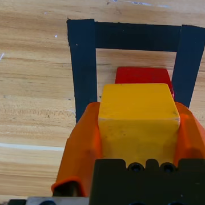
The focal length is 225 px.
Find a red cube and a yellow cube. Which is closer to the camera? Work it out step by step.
Red cube: at (143, 75), depth ≈ 17.0 cm
Yellow cube: at (138, 117), depth ≈ 11.6 cm
Compare the depths: 11.6 < 17.0
Closer to the camera: yellow cube
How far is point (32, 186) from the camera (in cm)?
26.9
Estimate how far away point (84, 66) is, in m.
0.180
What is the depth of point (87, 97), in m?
0.197
